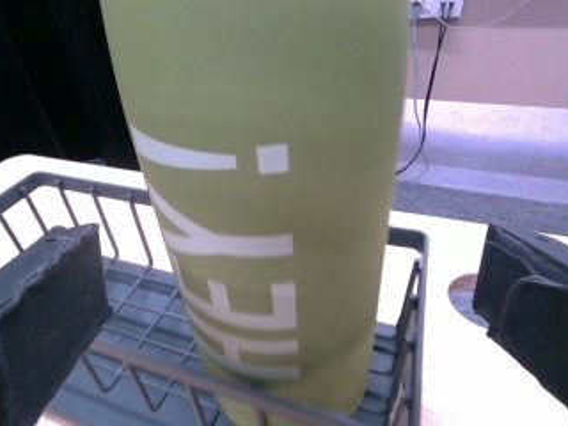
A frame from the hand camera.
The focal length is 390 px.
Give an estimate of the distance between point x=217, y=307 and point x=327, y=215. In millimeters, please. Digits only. 41
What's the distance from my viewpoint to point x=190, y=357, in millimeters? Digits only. 202
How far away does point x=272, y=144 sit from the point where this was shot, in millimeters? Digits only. 73
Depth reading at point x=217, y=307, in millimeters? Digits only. 104
